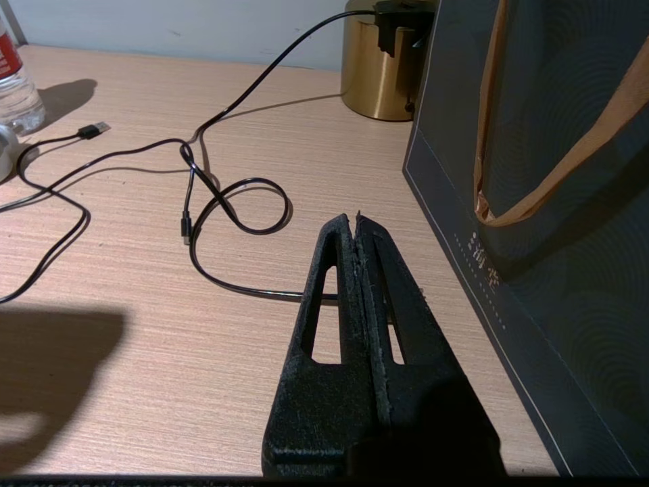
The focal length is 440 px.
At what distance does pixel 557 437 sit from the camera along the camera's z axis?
0.858 ft

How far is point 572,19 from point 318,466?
0.23 m

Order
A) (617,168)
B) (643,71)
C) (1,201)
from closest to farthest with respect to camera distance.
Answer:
(643,71) → (617,168) → (1,201)

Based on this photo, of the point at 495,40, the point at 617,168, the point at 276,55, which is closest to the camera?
the point at 617,168

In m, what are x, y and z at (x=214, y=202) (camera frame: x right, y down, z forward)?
(-0.104, -0.038, 0.407)

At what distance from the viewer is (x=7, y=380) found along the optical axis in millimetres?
282

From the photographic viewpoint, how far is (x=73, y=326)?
0.31 meters

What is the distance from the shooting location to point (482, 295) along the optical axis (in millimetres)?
328

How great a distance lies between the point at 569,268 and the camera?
234 mm

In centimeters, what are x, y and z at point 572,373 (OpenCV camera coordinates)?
(13.7, 7.2, 24.3)

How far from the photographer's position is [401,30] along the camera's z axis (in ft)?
1.48

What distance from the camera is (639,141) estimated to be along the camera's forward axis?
18.1 centimetres

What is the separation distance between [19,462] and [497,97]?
0.35m

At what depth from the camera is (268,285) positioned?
0.35m

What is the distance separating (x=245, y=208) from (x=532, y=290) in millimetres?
252

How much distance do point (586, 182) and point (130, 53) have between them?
0.62m

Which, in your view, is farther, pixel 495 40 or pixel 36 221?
pixel 36 221

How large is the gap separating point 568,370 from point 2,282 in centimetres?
40.4

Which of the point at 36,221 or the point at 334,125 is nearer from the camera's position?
the point at 36,221

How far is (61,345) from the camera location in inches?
11.88

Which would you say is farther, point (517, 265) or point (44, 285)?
point (44, 285)

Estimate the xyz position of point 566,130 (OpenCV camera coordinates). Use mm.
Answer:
(119, -56, 217)

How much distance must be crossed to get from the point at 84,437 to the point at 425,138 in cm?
33.7
